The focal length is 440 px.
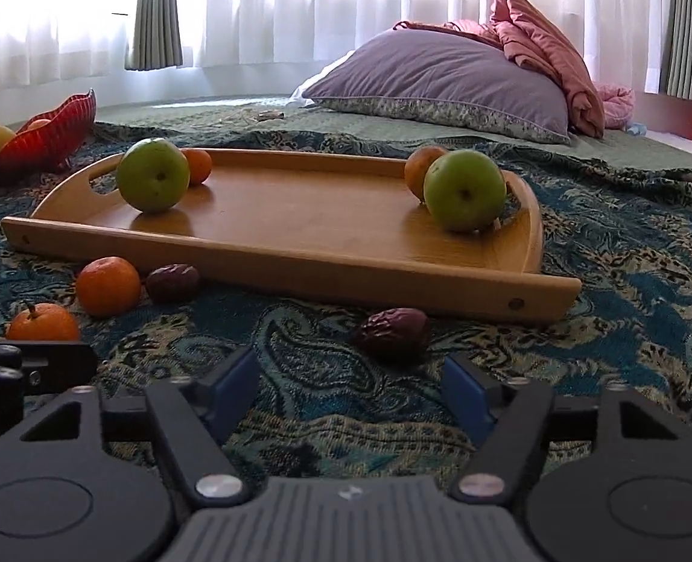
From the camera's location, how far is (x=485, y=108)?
0.87m

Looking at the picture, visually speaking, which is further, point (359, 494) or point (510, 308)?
point (510, 308)

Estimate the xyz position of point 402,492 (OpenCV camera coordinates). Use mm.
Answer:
(8, 30, 58)

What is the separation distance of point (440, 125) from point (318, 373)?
882mm

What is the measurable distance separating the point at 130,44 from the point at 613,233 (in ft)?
5.98

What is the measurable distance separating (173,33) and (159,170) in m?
1.65

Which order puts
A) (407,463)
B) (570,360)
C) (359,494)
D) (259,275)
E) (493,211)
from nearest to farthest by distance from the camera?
(359,494) < (407,463) < (570,360) < (259,275) < (493,211)

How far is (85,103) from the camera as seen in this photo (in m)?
0.48

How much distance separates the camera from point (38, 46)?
1.07 metres

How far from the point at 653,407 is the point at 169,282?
0.20m

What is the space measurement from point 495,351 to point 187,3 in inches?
76.76

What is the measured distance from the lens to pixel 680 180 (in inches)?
17.37

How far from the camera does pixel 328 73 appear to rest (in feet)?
3.59

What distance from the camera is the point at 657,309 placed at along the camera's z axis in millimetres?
205

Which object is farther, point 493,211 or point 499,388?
point 493,211

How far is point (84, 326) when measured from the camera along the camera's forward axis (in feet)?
0.63

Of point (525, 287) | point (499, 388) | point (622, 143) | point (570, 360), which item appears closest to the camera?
point (499, 388)

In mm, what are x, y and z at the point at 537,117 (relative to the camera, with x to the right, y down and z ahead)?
(400, -335, 833)

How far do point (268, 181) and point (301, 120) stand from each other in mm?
564

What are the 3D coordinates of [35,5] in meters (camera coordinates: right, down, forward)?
(-1.030, -0.878, 1.002)

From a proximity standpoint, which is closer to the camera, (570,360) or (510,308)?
(570,360)

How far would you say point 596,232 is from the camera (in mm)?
321

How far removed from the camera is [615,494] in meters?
0.05
